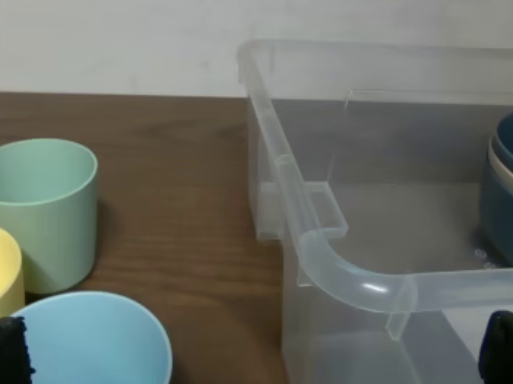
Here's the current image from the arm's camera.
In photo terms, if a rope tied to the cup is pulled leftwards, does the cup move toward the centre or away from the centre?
away from the centre
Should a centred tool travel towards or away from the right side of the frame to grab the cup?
away from
